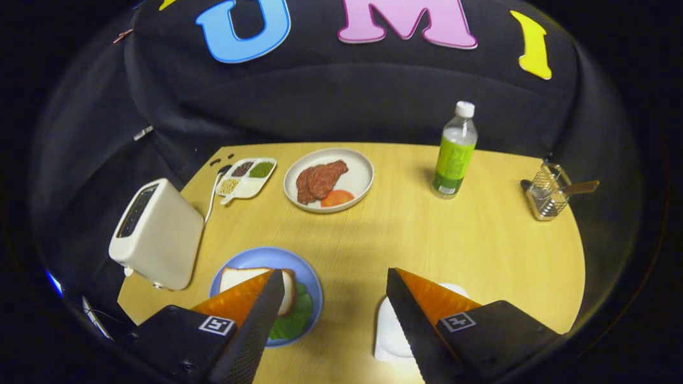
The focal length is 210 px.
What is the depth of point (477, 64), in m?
0.352
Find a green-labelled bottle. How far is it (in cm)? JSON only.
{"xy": [455, 150], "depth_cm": 30.8}
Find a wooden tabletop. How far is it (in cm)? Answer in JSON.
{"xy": [408, 236], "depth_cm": 34.5}
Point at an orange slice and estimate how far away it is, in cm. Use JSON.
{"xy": [337, 198], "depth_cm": 42.5}
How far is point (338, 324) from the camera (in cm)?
24.3
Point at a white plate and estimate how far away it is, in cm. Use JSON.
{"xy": [356, 178], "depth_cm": 46.7}
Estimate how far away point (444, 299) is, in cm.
9.1
